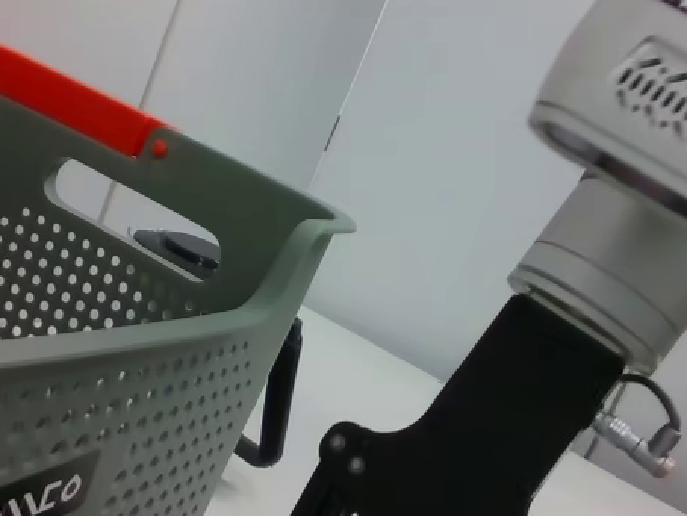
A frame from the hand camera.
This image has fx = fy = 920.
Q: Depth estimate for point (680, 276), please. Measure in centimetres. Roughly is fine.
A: 28 cm
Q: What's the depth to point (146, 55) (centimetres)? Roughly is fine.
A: 67 cm
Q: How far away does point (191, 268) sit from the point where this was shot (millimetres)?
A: 513 mm
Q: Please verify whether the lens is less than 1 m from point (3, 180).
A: yes
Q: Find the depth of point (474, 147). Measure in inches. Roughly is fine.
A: 39 in
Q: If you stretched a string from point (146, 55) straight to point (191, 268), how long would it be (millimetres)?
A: 225 mm
